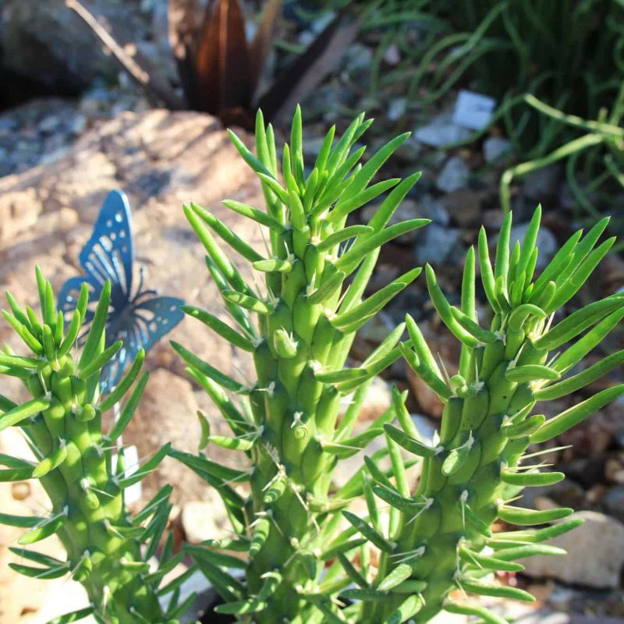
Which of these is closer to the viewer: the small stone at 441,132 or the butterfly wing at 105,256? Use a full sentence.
Between the small stone at 441,132 and the butterfly wing at 105,256, the lens is nearest to the butterfly wing.

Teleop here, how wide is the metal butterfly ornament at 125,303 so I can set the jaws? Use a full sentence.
Side to side, the width of the metal butterfly ornament at 125,303 is about 3.1 inches.

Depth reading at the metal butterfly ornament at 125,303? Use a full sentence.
The metal butterfly ornament at 125,303 has a depth from the camera of 24.4 inches.

